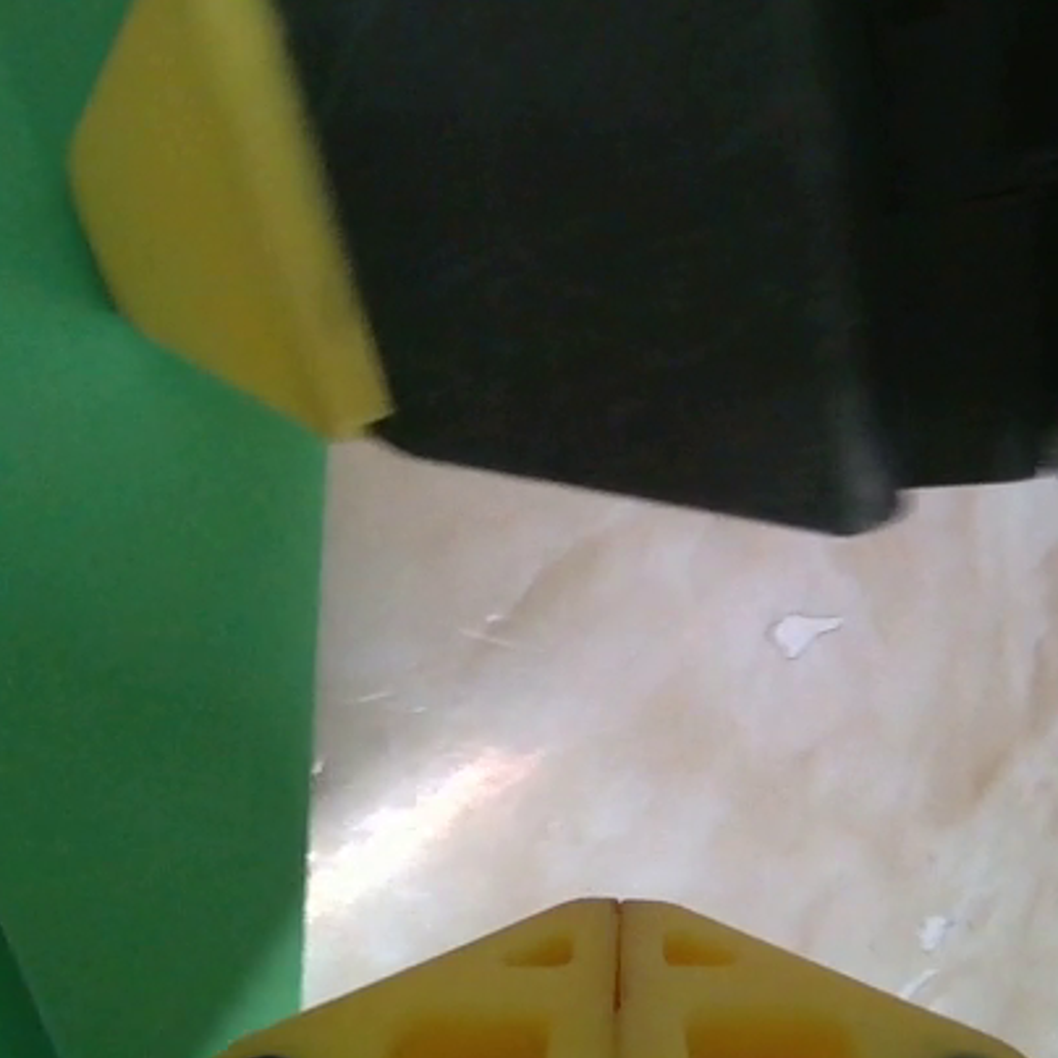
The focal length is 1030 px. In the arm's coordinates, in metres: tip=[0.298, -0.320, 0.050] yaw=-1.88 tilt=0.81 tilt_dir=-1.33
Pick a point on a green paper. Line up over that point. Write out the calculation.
Green paper: at (77, 530)
Where the gripper would land: (422, 857)
Error right in the image ~ -0.035 m
Error up in the image ~ 0.038 m
Image right, in the arm's axes = (cos(yaw), sin(yaw)) = (cos(-1.88), sin(-1.88)) = (-0.304, -0.953)
Image up, in the arm's axes = (-sin(yaw), cos(yaw)) = (0.953, -0.304)
Move = error right * image right + error up * image up = -0.035 * (-0.304, -0.953) + 0.038 * (0.953, -0.304) = (0.047, 0.022) m
Target = tip + move = (0.298, -0.320) + (0.047, 0.022) = (0.345, -0.298) m
Distance to move = sqrt(0.047**2 + 0.022**2) = 0.052 m
Lined up to begin with (within 0.02 m)? 0.052 >= 0.02, so no
